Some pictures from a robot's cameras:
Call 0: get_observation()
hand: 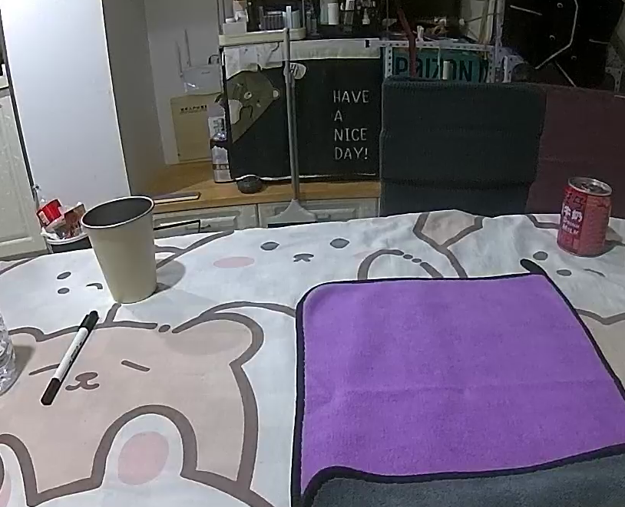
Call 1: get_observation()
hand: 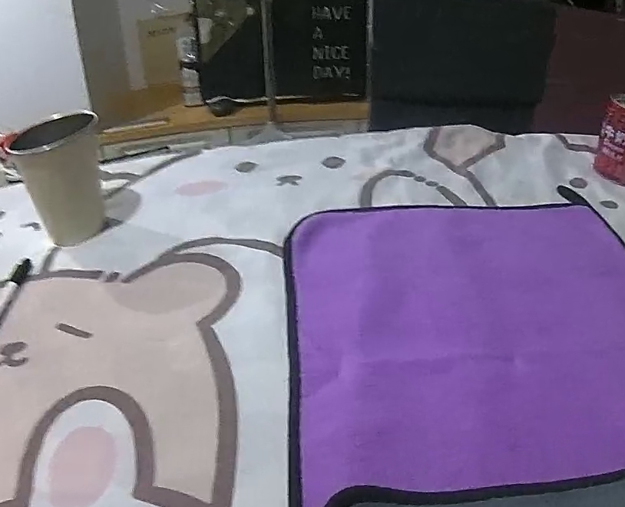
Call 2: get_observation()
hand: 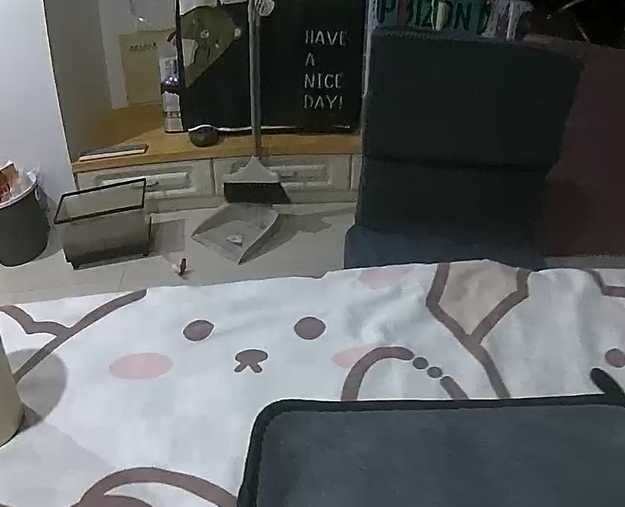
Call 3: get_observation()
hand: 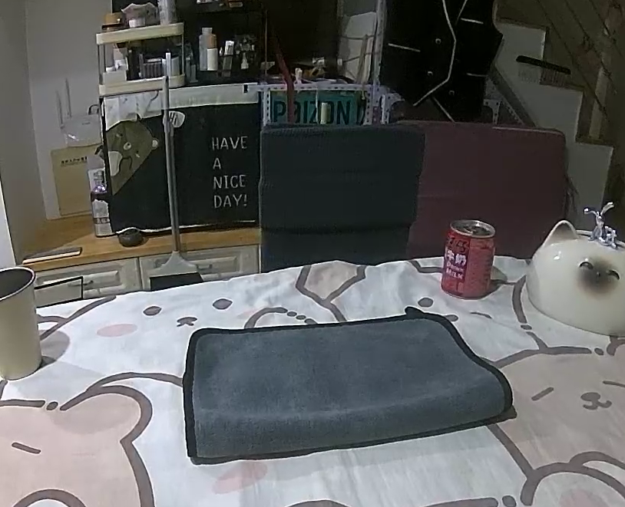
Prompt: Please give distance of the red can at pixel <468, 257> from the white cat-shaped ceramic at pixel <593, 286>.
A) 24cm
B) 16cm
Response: B

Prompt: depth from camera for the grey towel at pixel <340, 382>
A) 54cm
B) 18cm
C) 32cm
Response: A

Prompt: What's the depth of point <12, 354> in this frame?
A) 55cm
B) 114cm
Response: A

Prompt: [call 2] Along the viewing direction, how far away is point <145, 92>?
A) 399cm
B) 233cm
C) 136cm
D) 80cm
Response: B

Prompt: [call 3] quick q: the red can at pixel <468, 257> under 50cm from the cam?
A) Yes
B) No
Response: B

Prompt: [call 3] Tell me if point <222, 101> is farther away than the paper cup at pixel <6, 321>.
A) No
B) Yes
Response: B

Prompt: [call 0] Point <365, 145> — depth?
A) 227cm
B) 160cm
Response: A

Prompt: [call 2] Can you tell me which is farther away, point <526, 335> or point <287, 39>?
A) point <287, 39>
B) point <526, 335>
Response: A

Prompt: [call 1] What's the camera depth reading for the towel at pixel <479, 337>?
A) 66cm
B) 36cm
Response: B

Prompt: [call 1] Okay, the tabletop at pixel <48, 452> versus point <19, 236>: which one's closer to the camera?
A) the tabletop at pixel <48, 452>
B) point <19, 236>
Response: A

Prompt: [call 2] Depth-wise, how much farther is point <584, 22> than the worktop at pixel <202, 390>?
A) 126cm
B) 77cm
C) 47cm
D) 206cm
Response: A

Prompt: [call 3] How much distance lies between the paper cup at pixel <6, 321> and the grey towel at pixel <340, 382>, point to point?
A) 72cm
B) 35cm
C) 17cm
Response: B

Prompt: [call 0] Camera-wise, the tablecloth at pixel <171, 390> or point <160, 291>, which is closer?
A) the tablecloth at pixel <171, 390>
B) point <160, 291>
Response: A

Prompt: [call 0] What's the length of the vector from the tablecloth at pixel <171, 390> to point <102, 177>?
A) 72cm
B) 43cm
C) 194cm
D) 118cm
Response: C

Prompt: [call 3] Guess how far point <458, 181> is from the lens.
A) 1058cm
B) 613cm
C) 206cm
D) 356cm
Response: C

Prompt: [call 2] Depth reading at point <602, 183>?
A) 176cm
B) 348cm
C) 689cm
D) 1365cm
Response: A

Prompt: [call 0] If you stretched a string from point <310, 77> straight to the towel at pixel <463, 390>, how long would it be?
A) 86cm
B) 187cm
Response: B

